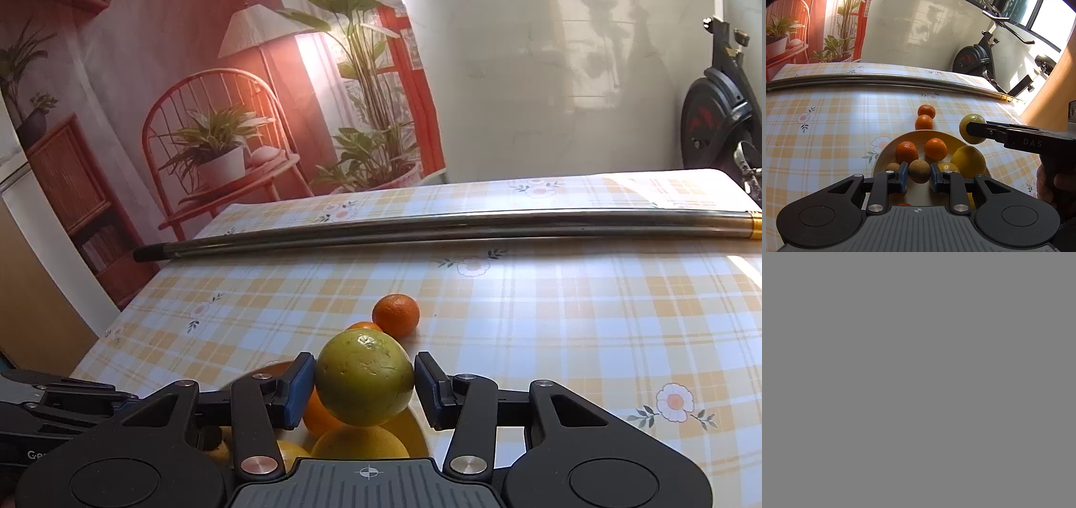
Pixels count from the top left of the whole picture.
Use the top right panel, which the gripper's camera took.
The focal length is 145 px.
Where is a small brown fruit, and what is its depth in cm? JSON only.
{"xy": [919, 171], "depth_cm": 13.2}
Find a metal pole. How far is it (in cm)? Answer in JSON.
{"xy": [882, 80], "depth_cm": 34.1}
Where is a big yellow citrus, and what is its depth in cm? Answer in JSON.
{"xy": [968, 162], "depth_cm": 20.2}
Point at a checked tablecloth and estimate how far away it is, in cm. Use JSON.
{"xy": [833, 126], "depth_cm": 23.3}
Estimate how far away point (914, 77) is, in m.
0.37
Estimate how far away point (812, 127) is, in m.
0.21
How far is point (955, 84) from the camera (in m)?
0.42
